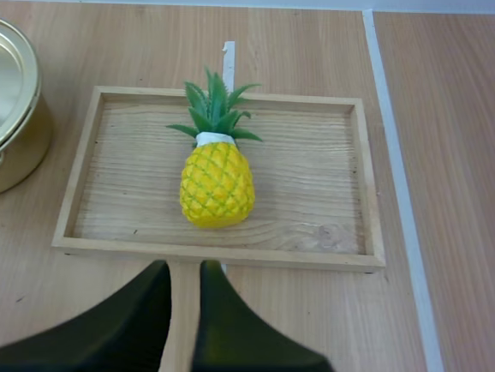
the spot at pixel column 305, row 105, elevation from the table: 0.018 meters
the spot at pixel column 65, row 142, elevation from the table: 0.000 meters
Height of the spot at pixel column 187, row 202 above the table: 0.054 meters
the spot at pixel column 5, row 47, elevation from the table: 0.069 meters
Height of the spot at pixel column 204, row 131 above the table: 0.054 meters
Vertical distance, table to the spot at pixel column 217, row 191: 0.065 meters
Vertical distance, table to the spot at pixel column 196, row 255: 0.021 meters
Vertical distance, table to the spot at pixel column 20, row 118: 0.073 meters
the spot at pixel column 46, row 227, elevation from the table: 0.000 meters
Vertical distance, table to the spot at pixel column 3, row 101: 0.070 meters
